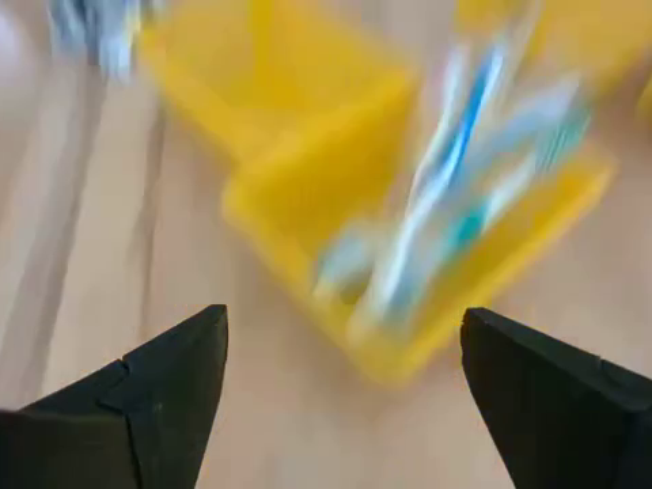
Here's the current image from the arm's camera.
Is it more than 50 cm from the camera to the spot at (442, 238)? No
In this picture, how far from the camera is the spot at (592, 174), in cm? It's roughly 22.1 cm from the lens.
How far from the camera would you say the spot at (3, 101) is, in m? Depth: 0.319 m.
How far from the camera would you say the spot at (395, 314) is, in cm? 19.6 cm from the camera.
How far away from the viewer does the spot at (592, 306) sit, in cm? The depth is 24.4 cm.
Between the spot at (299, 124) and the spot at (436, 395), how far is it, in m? Approximately 0.200 m.
